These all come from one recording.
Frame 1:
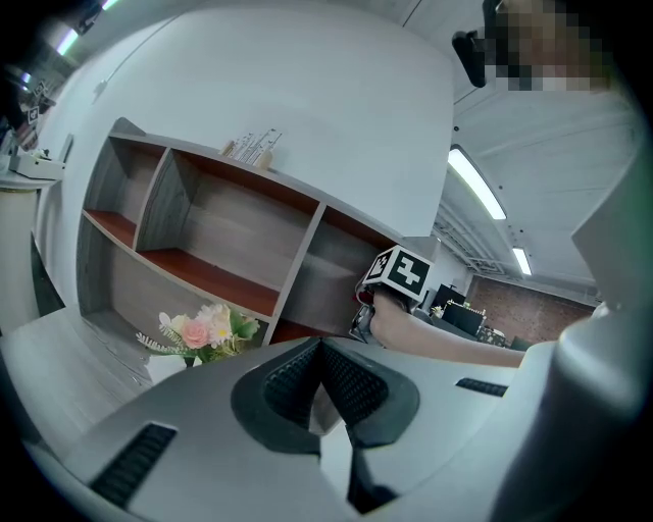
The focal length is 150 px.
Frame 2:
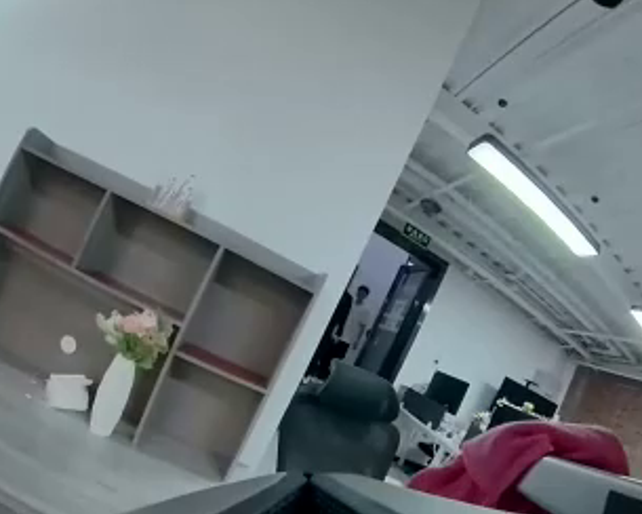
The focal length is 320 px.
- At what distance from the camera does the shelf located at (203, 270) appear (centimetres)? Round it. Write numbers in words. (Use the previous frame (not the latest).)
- twenty-eight centimetres
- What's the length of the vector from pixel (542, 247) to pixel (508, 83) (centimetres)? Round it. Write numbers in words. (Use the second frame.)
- two hundred centimetres
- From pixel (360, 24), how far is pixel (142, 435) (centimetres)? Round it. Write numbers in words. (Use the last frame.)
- one hundred forty-nine centimetres
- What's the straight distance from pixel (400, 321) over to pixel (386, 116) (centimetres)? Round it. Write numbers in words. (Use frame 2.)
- three hundred thirty-five centimetres
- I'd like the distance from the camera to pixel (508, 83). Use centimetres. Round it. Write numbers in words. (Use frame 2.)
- one hundred seventy-one centimetres
